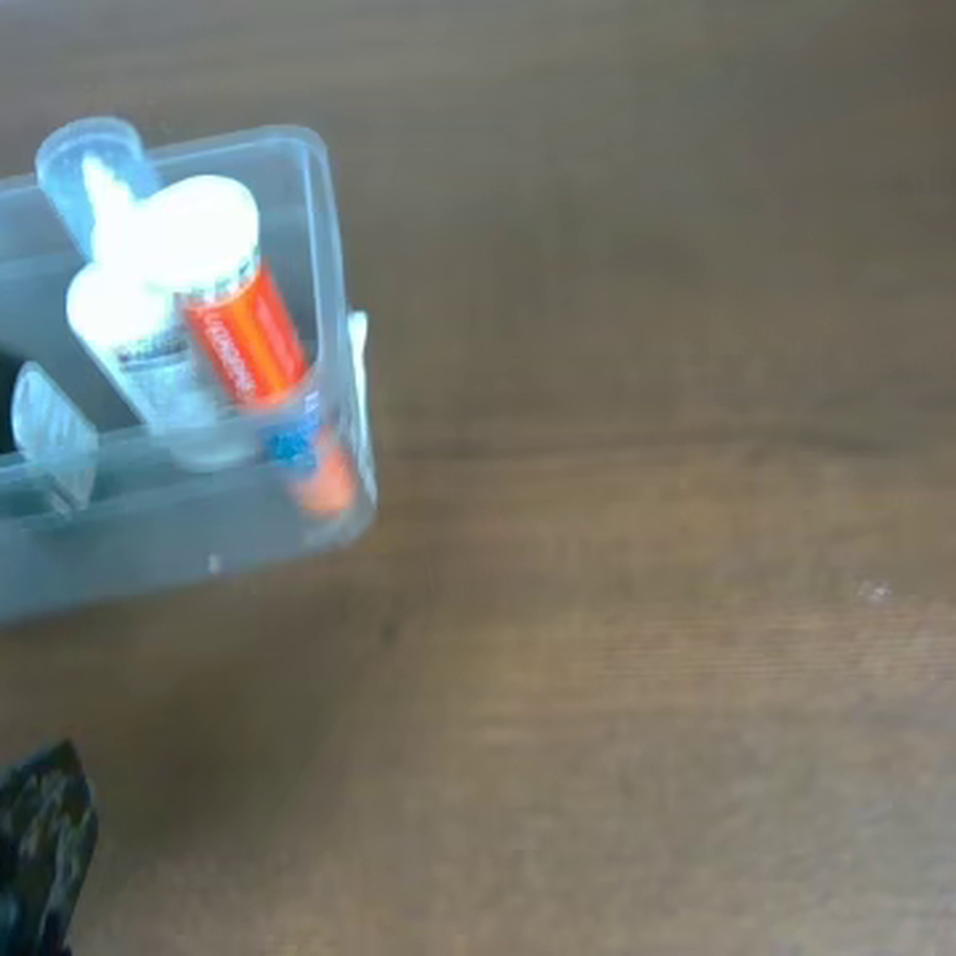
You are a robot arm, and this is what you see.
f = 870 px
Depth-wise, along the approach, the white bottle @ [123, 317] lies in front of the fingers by 20 cm.
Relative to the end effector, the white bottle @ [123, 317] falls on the left.
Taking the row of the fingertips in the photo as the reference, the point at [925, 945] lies below it.
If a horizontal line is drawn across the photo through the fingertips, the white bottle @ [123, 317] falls above it.
